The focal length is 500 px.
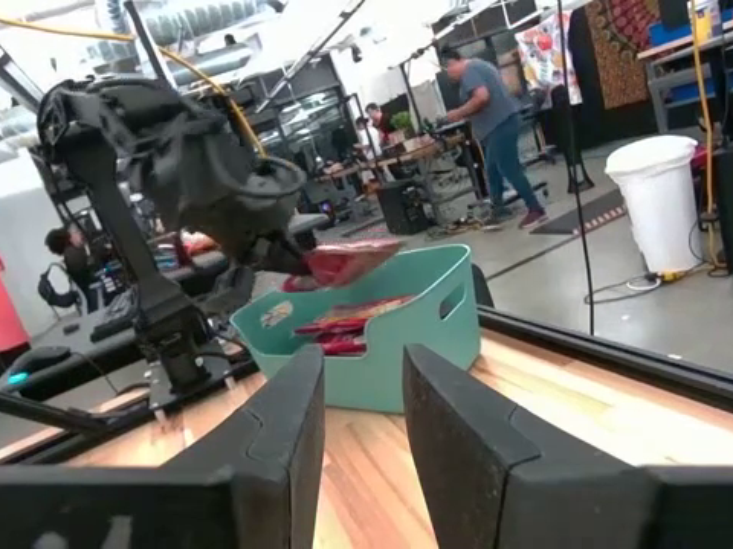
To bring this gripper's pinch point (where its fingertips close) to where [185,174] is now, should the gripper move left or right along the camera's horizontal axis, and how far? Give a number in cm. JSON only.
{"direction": "left", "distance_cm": 15.4}

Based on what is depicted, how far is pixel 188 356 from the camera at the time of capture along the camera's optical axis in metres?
0.709

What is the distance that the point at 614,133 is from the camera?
16.833ft

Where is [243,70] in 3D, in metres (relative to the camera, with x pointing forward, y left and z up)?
(4.953, 1.251, 2.068)

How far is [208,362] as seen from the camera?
0.761 meters

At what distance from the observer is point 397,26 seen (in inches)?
194.14

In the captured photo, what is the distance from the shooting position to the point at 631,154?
7.849 feet

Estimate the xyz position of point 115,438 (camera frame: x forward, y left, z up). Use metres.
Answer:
(0.651, 0.344, -0.225)

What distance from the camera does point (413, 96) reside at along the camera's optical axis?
4561 mm

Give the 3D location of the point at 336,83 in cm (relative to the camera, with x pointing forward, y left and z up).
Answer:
(511.9, 31.5, 197.4)

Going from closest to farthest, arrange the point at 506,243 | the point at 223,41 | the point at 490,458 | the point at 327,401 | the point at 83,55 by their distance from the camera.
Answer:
1. the point at 490,458
2. the point at 327,401
3. the point at 506,243
4. the point at 83,55
5. the point at 223,41

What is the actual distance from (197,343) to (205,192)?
0.418 metres

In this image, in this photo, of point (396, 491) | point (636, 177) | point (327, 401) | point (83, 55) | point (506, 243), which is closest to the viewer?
point (396, 491)

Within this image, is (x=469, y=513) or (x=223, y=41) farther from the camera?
(x=223, y=41)

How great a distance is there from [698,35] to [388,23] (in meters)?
3.225

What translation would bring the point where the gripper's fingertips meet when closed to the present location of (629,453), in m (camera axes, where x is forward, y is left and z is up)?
(0.250, -0.182, -0.106)

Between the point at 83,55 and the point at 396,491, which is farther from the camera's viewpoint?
the point at 83,55

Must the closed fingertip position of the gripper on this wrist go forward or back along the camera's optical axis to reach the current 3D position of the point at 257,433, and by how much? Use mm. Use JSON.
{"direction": "back", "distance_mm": 44}

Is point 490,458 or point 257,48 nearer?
point 490,458

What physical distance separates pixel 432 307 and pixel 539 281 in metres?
2.530

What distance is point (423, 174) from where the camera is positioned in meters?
4.411

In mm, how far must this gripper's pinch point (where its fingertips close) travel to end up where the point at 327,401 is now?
465

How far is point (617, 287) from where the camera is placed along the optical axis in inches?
97.88

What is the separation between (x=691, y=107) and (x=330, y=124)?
3056mm

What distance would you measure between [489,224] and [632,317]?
2227 mm

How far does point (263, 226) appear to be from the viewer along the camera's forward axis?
1.616ft

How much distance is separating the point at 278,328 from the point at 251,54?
4.993m
